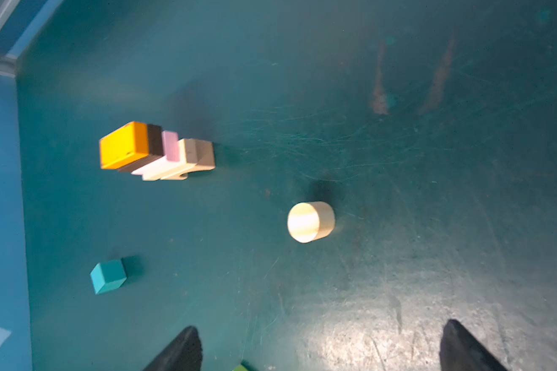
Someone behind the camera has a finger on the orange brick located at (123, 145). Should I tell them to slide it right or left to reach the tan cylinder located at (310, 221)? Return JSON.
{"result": "right"}
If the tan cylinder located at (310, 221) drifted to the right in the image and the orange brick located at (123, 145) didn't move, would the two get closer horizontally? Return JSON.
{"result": "no"}
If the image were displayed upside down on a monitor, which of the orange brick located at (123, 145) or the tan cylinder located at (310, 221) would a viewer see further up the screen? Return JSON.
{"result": "the tan cylinder"}
